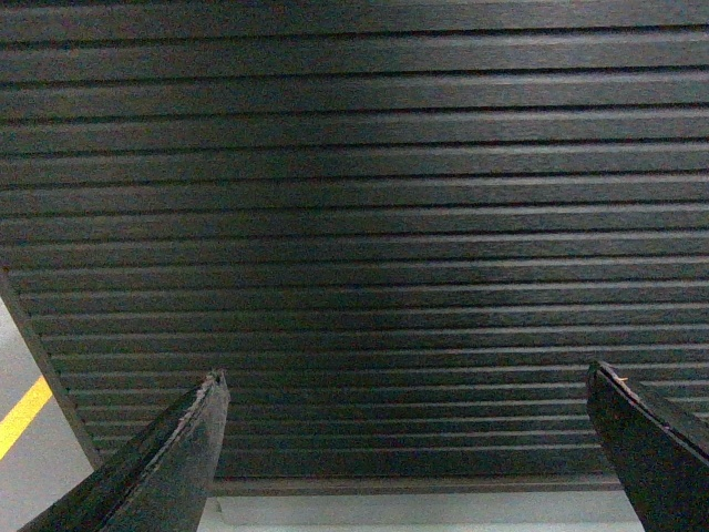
How long would a straight line from the surface at (129, 133) to the surface at (687, 232) be? Answer: ~39.8cm.
The surface at (687, 232) and the surface at (657, 33): which one is nearer to the camera? Answer: The surface at (657, 33).
Can you estimate how far the surface at (629, 249) is from the surface at (657, 33)? Answer: ~14.6cm.
Straight-line distance, the surface at (186, 442) to the surface at (384, 320)? Answer: ~29.0cm.
Which has the larger depth value, the surface at (499, 180) or the surface at (186, 442)? Answer: The surface at (499, 180).
Camera-to-surface at (129, 133) range? Answer: ~28.9cm.
What depth would a depth sensor at the camera report for the surface at (629, 249)? Answer: ~33.3cm.
How far off is the surface at (384, 320) from whoever took this picture? Answer: ~36.2cm.
